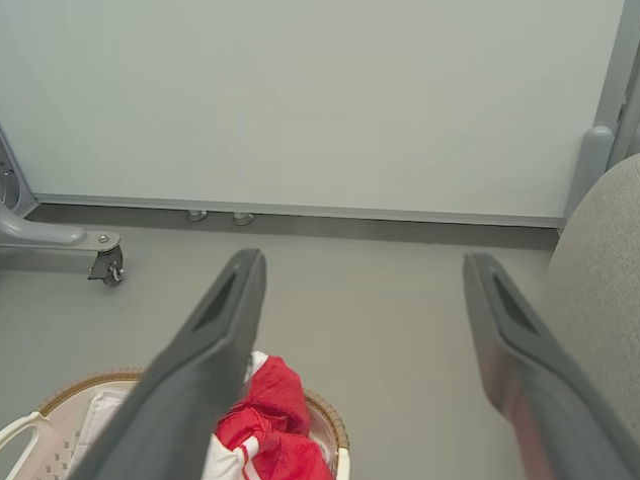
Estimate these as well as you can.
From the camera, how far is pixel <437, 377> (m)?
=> I'd say 0.661m.
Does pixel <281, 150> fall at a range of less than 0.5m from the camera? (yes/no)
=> no
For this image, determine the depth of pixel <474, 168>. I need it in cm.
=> Somewhere near 77.3cm.
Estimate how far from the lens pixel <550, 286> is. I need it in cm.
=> The depth is 52.1cm.
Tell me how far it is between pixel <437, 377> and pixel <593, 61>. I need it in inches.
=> Roughly 18.8in.
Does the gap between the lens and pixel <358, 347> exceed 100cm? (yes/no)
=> no
